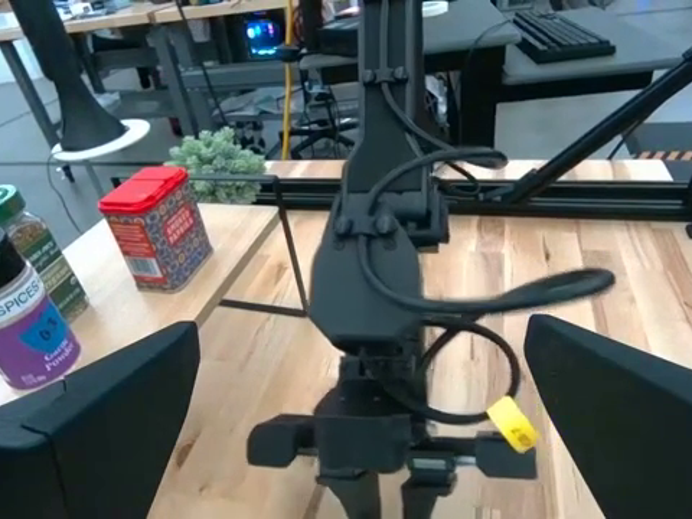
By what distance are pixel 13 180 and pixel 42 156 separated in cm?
26.0

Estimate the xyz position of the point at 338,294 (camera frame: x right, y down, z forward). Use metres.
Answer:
(-0.005, 0.019, 0.246)

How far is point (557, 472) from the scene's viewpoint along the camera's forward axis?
36.9 cm

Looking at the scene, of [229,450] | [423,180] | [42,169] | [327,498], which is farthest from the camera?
[42,169]

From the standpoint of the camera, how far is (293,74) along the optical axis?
3.736 feet

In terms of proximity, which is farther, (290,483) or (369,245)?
(290,483)

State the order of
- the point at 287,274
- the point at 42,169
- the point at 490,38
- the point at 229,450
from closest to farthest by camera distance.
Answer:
the point at 229,450 < the point at 287,274 < the point at 490,38 < the point at 42,169

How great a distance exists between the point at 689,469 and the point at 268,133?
282.3cm

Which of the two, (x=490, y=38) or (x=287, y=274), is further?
(x=490, y=38)

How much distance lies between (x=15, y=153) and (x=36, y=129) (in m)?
0.395

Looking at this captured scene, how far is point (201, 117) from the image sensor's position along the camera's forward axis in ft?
8.622

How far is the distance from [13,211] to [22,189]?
3363mm

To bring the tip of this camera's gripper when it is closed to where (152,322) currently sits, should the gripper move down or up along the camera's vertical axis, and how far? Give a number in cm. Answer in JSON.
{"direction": "down", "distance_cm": 2.7}

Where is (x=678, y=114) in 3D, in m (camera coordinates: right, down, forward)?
(1.753, -0.766, 2.548)

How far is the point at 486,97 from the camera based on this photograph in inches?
40.53

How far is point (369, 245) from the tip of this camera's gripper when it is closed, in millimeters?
145

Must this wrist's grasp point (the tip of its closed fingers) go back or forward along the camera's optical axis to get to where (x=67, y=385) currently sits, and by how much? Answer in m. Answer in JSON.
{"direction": "back", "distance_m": 0.039}

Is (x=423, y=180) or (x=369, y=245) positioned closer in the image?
(x=369, y=245)

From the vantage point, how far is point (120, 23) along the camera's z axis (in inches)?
87.05

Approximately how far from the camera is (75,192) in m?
2.872

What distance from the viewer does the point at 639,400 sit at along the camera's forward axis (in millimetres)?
75

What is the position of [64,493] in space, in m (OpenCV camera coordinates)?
(-0.038, 0.032, 0.060)

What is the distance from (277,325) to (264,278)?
0.095 m

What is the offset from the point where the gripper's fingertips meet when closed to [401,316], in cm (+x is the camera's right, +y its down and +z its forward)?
(2.3, 0.9, 12.8)

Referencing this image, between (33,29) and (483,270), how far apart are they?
6.022 feet

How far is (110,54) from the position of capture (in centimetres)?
269.4

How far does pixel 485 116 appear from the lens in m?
1.058
